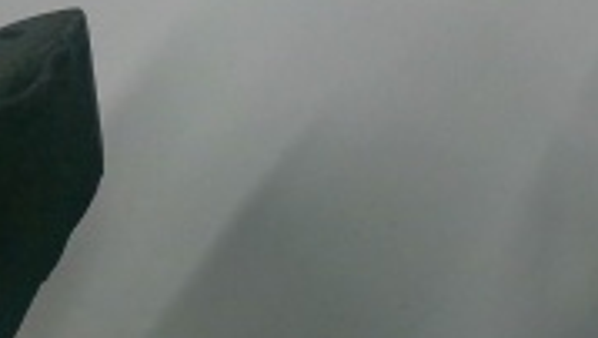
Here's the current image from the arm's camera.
Pick the farther one: the point at (x=55, y=61) or the point at (x=309, y=289).
Of the point at (x=55, y=61) and the point at (x=309, y=289), the one farther from the camera is the point at (x=309, y=289).
From where the camera stands, is the point at (x=452, y=165) or the point at (x=162, y=21) closer?
Between the point at (x=452, y=165) and the point at (x=162, y=21), the one closer to the camera is the point at (x=452, y=165).
distance from camera to the point at (x=265, y=319)?
Along the camera's viewing axis, the point at (x=265, y=319) is 4.5 inches out.
In this image, is the point at (x=295, y=172) over 8 inches away from the camera?
no
Please tell me the depth of the point at (x=162, y=148) as seen from the camera.
The point at (x=162, y=148) has a depth from the camera of 5.0 inches.
